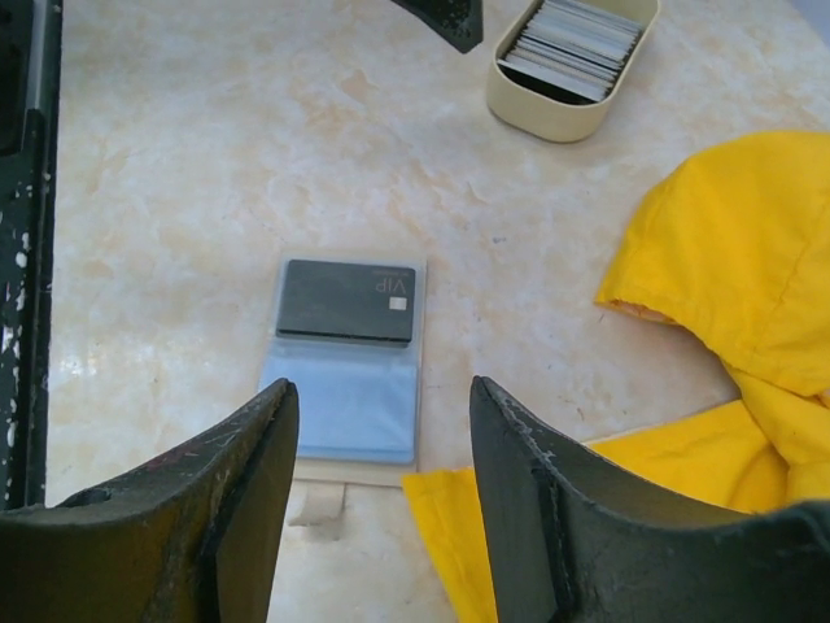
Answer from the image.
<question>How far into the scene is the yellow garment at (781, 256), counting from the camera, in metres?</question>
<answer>around 0.342 m</answer>
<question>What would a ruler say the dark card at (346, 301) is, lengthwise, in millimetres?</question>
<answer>around 87 mm</answer>
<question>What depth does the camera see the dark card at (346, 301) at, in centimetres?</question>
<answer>around 36.8 cm</answer>
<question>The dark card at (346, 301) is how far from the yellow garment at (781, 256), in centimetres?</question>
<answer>around 27.2 cm</answer>
